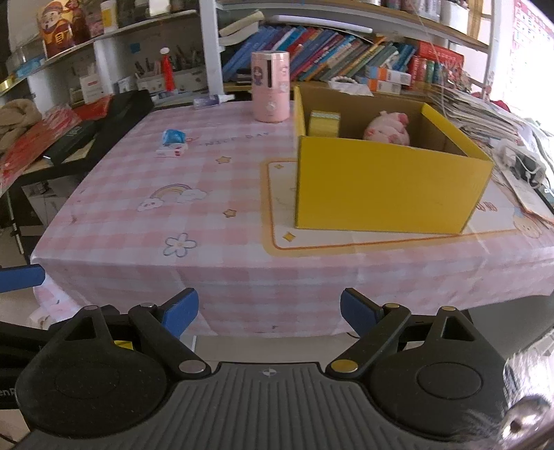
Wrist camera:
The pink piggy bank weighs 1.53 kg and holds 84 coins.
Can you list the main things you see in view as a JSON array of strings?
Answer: ["table with pink checked cloth", "yellow box", "pink piggy bank", "pink cylindrical container", "row of books", "stack of papers", "shelves", "black gripper fingers"]
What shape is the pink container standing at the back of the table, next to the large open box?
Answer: It is a cylinder.
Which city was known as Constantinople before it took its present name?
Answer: Istanbul, in Turkey, was formerly known as Constantinople.
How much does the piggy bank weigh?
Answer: 1.53 kg
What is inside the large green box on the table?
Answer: The box is yellow; it holds a pink piggy bank and a small yellowish block.
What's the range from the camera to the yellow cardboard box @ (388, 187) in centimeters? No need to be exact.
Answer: roughly 25 centimeters
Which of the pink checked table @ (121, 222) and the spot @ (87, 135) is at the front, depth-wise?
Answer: the pink checked table
